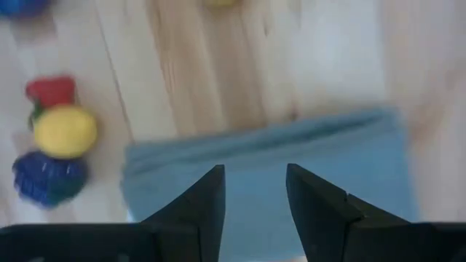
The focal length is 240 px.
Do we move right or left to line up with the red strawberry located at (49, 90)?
Left.
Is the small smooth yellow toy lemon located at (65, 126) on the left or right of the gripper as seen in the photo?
Left.
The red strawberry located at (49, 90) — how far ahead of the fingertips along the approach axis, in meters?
0.105 meters.
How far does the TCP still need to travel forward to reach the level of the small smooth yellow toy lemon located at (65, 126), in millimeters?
85 millimeters.
